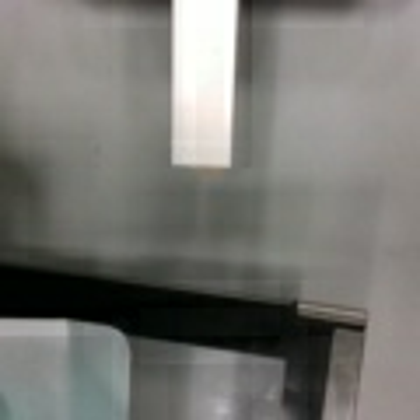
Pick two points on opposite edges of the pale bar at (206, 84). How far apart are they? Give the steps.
Real span: about 1.9 cm
Opposite edges: (173, 84), (232, 84)
Apparent span = 232 - 173 = 59 px
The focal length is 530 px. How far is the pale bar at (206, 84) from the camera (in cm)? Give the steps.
Distance from the camera = focal length * real span / apparent span = 530 * 1.9 / 59 = 17.1 cm
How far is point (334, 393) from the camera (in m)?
0.217
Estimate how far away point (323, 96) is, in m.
0.241
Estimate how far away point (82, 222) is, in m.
0.255
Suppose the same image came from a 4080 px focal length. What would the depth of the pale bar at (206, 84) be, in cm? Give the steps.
Distance from the camera = focal length * real span / apparent span = 4080 * 1.9 / 59 = 131.4 cm
